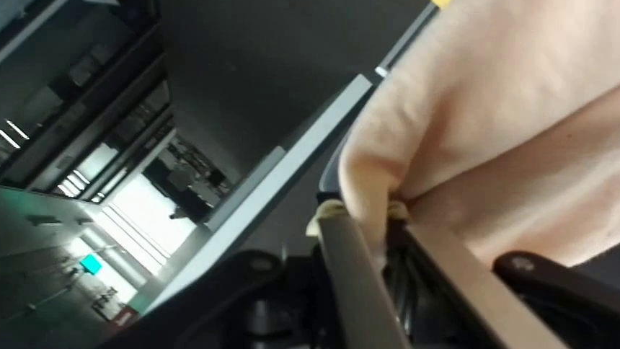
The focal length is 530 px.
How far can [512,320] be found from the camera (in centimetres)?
9.8

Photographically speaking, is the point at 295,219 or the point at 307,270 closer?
the point at 307,270

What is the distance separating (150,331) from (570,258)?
124 mm

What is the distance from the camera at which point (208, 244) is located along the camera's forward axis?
2.95m

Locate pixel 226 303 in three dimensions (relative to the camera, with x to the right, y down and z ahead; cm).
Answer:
(-1.6, 2.5, 10.3)

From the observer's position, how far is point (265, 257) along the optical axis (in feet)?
0.39

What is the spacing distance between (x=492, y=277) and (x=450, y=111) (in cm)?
4.8

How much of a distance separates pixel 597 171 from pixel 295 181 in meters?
2.80

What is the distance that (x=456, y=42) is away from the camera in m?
0.14

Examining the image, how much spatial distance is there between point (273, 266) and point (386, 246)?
4.3cm

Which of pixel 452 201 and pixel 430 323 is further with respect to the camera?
pixel 452 201

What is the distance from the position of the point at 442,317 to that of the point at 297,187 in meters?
2.83

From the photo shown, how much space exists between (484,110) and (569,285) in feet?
0.15

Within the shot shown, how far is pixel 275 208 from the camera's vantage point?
2941mm

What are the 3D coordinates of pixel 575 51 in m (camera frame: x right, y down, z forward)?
(0.064, -0.030, 0.135)

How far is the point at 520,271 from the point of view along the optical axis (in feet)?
0.41

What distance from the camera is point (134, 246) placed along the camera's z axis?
6.07 meters

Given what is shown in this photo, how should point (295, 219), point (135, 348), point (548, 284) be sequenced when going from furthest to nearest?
point (295, 219), point (548, 284), point (135, 348)

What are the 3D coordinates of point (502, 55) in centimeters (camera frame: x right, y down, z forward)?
(4.8, -3.0, 13.7)

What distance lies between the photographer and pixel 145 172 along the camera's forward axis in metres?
6.18

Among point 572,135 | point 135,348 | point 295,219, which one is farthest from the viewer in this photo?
point 295,219

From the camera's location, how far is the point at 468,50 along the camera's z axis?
5.35 inches
